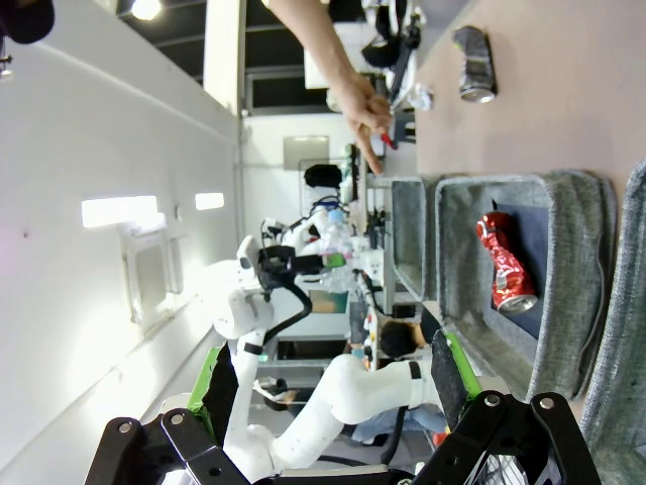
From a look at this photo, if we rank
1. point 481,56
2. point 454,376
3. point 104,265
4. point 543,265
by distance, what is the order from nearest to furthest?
point 454,376
point 543,265
point 481,56
point 104,265

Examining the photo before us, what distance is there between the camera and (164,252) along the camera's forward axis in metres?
3.153

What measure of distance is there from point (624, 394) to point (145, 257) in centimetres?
311.9

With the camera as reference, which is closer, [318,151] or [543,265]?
[543,265]

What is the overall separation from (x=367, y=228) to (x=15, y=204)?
2.097 metres

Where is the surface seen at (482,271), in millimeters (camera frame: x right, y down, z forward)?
(248, 29, 523)

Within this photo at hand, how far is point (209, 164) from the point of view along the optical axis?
4.404m

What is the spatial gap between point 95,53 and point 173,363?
8.844 feet

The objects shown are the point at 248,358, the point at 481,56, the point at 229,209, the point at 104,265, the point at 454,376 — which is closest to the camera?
the point at 454,376

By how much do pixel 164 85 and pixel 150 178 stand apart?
972mm

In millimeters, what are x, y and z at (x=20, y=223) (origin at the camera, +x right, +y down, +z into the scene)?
(-1534, -147, 1443)

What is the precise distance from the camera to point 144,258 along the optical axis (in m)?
2.806

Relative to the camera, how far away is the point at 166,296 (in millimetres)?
3137

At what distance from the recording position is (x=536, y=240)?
0.384m

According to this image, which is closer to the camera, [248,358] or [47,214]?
[248,358]

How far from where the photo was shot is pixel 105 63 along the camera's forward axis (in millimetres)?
2100

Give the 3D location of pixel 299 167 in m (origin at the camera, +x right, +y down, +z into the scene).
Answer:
(-0.311, -1.292, 5.496)

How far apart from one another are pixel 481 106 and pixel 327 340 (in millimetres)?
4759

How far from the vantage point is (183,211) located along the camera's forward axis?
360.9 centimetres

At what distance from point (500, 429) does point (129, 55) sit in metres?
3.262

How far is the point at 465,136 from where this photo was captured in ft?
1.958

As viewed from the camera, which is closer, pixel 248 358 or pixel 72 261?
pixel 248 358

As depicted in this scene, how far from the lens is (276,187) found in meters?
5.530
